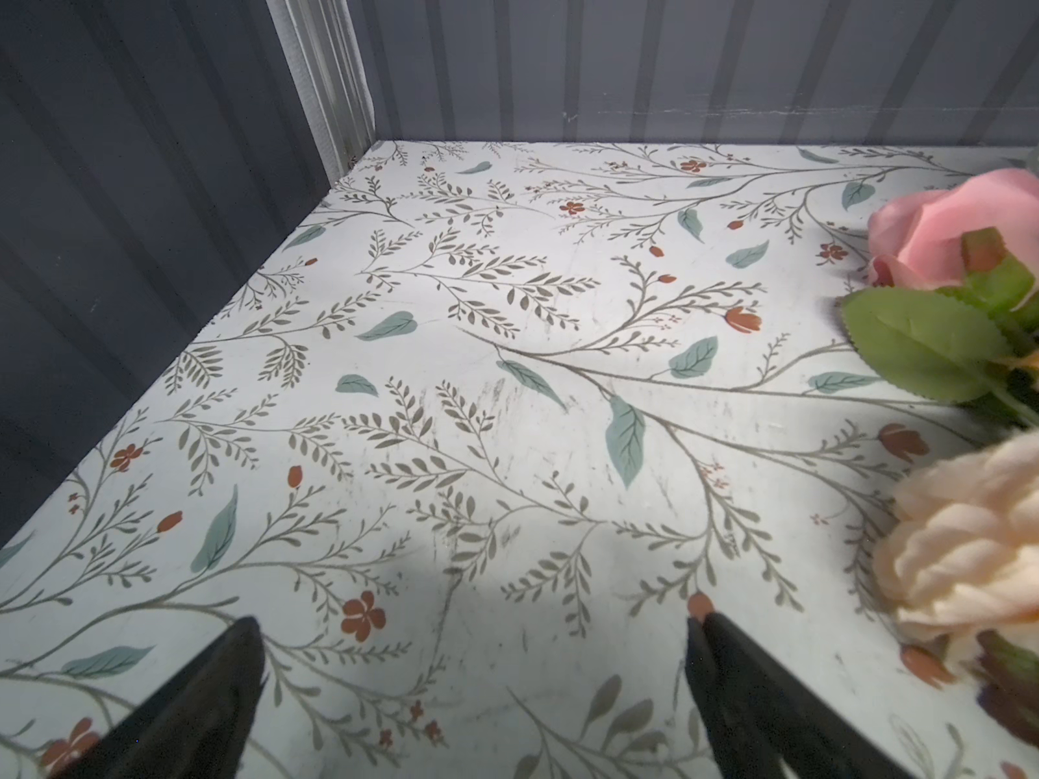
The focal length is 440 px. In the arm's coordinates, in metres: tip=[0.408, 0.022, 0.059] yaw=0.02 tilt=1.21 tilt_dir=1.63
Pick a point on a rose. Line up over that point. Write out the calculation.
Rose: pixel (916, 228)
Spot straight below the gripper: (494, 684)
Gap right in the picture ~ 0.181 m
Gap up in the picture ~ 0.139 m
Picture right, in the arm's axes = (cos(yaw), sin(yaw)) = (cos(0.02), sin(0.02)) = (1.000, 0.020)
Picture up, in the arm's axes = (-sin(yaw), cos(yaw)) = (-0.020, 1.000)
Move = gap right * picture right + gap up * picture up = 0.181 * (1.000, 0.020) + 0.139 * (-0.020, 1.000) = (0.178, 0.143) m
Goal = tip + move = (0.408, 0.022) + (0.178, 0.143) = (0.586, 0.165) m
Distance to move = sqrt(0.178**2 + 0.143**2) = 0.228 m
Lined up to begin with (within 0.02 m)? 0.228 >= 0.02, so no
